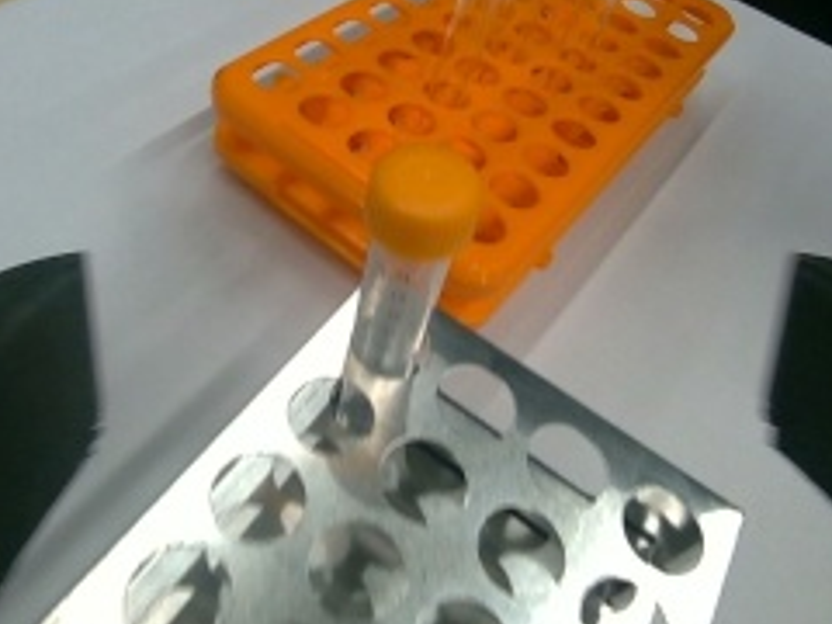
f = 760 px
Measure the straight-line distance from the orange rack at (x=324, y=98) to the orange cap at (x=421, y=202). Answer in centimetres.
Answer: 14.3
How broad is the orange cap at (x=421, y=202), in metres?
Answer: 0.021
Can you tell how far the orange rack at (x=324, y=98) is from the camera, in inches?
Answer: 10.5
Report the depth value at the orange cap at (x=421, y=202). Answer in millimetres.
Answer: 132
